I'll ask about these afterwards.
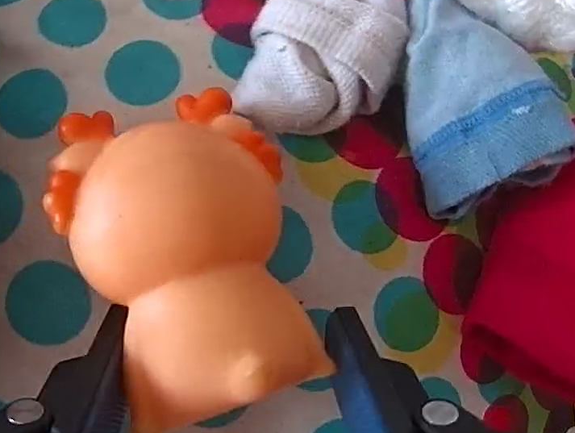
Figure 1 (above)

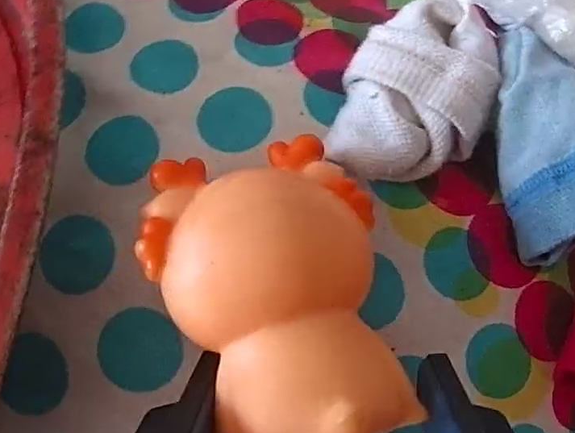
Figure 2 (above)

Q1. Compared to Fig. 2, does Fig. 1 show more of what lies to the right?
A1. yes

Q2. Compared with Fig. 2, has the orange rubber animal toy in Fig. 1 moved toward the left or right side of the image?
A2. left

